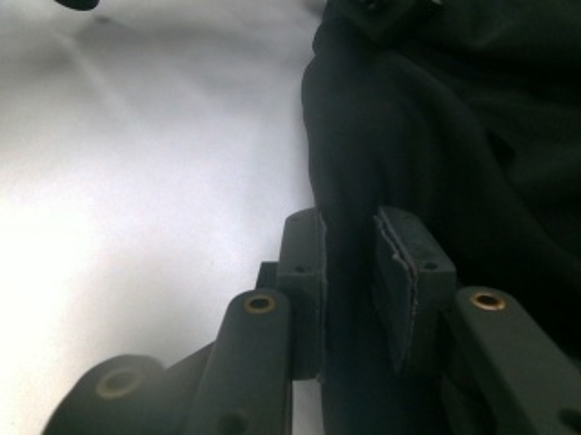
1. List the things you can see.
gripper, black cloth, white surface
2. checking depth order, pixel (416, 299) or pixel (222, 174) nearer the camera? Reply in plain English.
Pixel (416, 299) is nearer the lens.
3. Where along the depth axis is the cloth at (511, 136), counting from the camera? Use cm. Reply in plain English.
That's 13.6 cm.
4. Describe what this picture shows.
A dark gripper has its two jaws around the edge of a black cloth lying on a white surface.
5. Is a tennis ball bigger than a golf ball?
Yes, a tennis ball is bigger than a golf ball.
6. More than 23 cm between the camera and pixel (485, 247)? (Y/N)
N.
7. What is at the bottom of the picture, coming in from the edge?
a dark robot gripper
